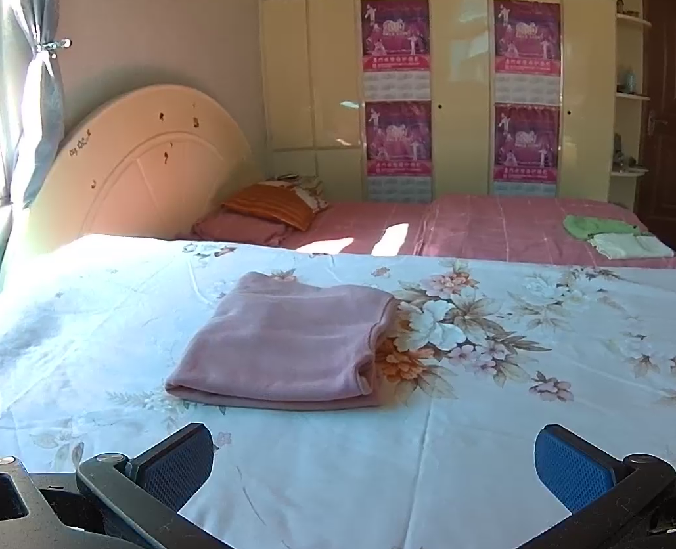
- 3D dist pixel column 540, row 82 to pixel column 382, row 175: 110 centimetres.
- range offset pixel column 178, row 282 behind pixel column 303, row 542: 50 centimetres.
- nearer the camera, pixel column 540, row 82 or pixel column 66, row 180: Pixel column 66, row 180.
- pixel column 580, row 20 distance from viewpoint: 227 centimetres.
- pixel column 502, row 155 camera distance: 270 centimetres.
